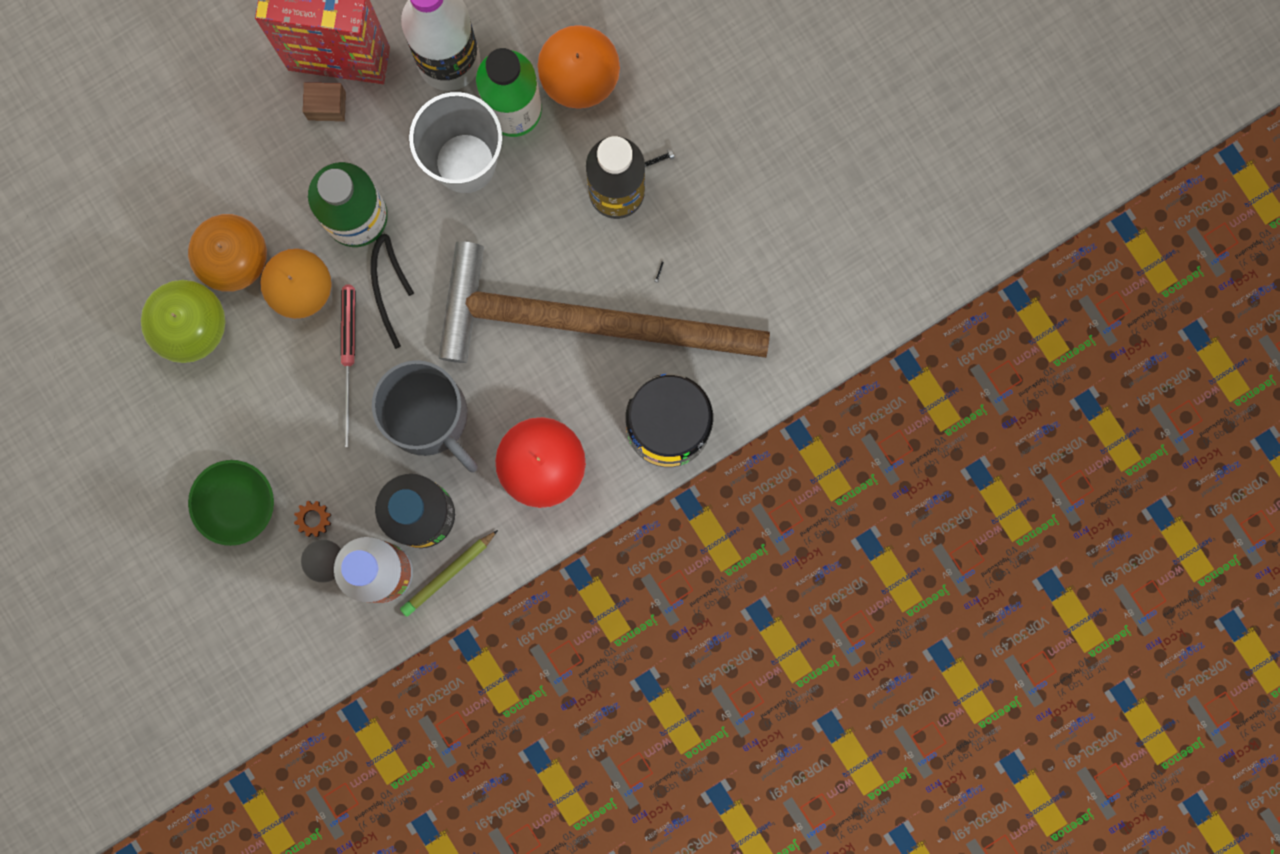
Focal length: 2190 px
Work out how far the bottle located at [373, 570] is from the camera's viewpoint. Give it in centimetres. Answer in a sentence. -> The bottle located at [373, 570] has a depth from the camera of 187 centimetres.
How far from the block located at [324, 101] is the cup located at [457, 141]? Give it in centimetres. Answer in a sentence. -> A string stretched from the cup located at [457, 141] to the block located at [324, 101] would measure 13 centimetres.
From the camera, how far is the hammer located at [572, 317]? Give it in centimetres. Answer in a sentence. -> Seen from the camera, the hammer located at [572, 317] lies at a depth of 203 centimetres.
